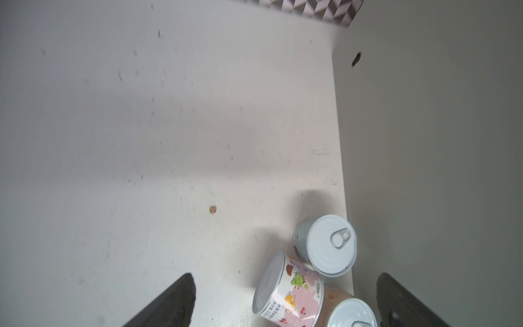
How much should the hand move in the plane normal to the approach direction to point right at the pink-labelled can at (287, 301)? Right 0.009 metres, then down 0.120 metres.
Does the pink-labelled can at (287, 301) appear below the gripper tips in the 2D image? Yes.
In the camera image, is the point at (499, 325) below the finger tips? Yes.
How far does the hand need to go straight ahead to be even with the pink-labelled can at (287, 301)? Approximately 0.064 metres.
